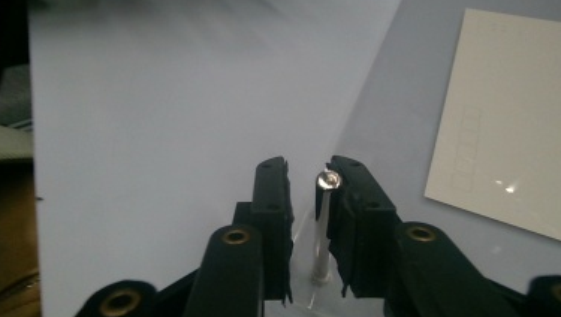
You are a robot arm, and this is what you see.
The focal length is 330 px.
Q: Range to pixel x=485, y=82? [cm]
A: 20.5
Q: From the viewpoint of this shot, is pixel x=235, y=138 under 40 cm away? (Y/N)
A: Y
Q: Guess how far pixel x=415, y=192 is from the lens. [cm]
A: 15.6
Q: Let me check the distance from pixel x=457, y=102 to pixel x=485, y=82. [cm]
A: 2.9
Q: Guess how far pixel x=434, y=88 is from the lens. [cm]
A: 20.3
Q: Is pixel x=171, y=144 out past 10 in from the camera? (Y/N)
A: N
